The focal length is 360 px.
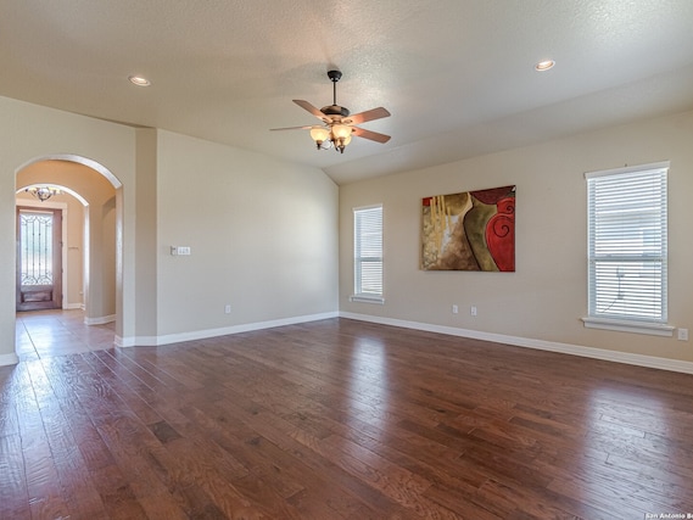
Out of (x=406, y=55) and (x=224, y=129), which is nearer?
(x=406, y=55)

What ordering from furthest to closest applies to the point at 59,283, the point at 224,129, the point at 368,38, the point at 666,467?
the point at 59,283, the point at 224,129, the point at 368,38, the point at 666,467

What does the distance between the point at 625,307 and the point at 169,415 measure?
484cm

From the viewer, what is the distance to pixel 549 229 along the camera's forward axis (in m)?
4.66

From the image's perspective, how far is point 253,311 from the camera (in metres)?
6.17

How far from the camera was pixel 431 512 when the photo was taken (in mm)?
1701

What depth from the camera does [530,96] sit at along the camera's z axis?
384 cm

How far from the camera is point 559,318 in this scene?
4568 millimetres

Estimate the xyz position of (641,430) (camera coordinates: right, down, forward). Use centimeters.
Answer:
(208, 120, 247)

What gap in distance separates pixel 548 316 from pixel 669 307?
4.04 ft

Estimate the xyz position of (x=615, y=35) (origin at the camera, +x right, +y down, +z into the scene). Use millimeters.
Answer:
(2114, -1759, 2749)

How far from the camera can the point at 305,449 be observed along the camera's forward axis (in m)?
2.29

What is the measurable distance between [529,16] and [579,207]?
8.76 feet

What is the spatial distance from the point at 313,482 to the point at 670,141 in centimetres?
482

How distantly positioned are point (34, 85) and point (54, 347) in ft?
10.9

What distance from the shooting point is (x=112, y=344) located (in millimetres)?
5251

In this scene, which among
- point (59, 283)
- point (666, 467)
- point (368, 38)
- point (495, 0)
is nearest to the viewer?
point (666, 467)

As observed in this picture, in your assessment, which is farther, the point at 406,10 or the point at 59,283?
the point at 59,283

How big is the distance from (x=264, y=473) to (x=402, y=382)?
1750 mm

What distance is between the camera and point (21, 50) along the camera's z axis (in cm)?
319

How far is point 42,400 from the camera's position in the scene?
10.5 ft

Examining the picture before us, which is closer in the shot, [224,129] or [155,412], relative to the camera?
[155,412]

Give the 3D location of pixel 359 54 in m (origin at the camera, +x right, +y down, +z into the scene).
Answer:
(0.12, -1.78, 3.11)
